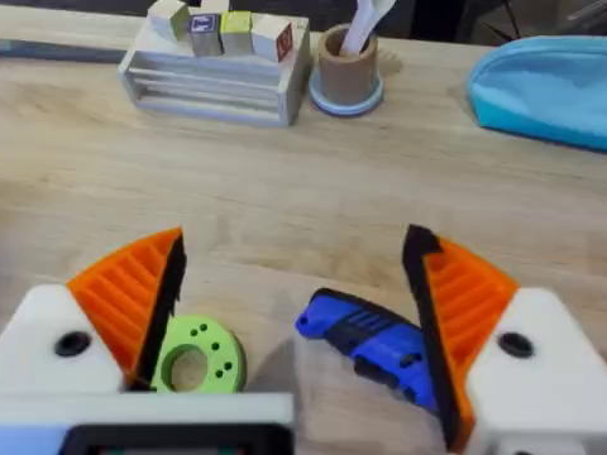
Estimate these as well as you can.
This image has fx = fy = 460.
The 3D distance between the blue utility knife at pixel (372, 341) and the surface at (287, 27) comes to 306 millimeters.
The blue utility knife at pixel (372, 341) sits 348 millimeters from the camera.
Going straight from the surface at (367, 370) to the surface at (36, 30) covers 593 millimeters.
